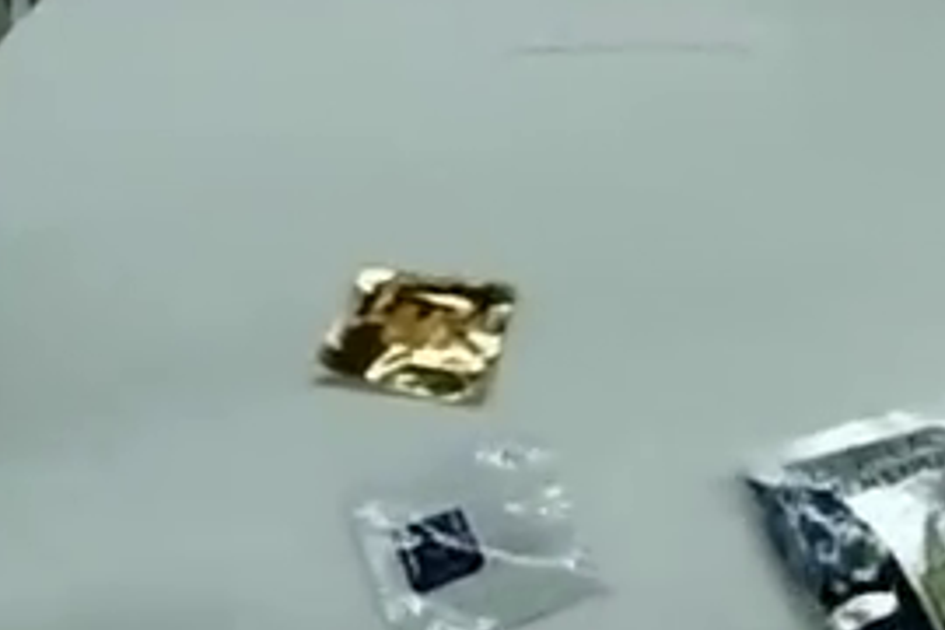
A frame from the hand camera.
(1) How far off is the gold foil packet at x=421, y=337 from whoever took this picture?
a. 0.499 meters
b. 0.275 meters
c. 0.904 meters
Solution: b
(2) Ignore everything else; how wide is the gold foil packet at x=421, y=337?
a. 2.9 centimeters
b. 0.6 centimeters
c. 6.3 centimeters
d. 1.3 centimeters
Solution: c
